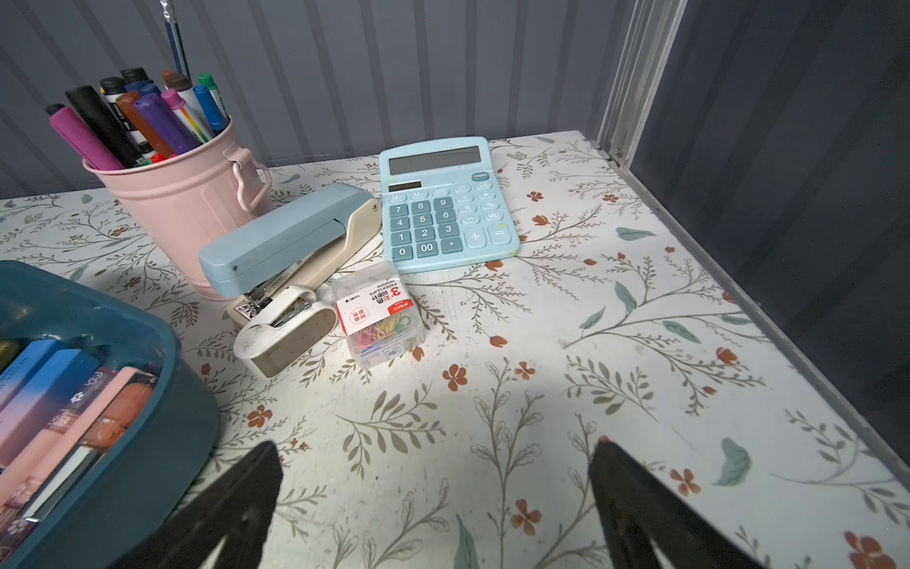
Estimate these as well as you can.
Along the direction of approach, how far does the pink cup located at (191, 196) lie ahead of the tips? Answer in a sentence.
To be level with the pink cup located at (191, 196), the gripper must still advance 15.7 centimetres.
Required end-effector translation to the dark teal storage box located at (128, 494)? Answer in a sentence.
The end effector reaches the dark teal storage box located at (128, 494) with its fingertips after moving 14.1 centimetres left, 5.6 centimetres down and 2.3 centimetres forward.
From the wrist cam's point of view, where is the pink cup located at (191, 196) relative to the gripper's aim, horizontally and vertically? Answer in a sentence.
Centering the claw on the pink cup located at (191, 196) means moving it 17.5 centimetres left and 3.7 centimetres up.
